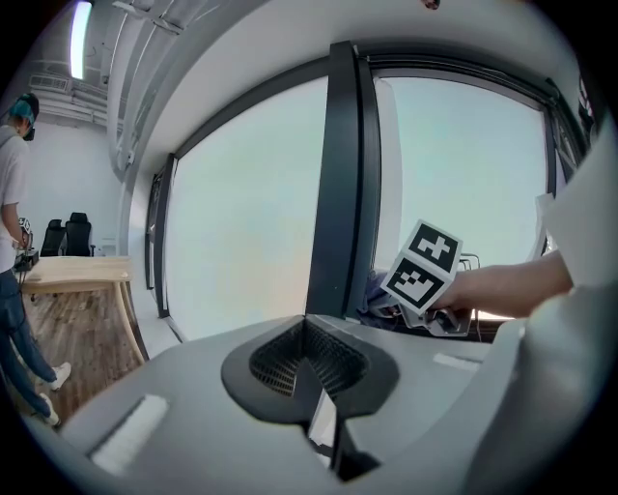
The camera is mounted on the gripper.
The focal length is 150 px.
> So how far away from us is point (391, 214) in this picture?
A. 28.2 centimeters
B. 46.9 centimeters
B.
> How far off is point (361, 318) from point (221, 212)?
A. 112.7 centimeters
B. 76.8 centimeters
B.
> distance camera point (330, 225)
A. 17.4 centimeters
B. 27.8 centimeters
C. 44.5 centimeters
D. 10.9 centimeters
B.
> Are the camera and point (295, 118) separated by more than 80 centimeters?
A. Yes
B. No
B.
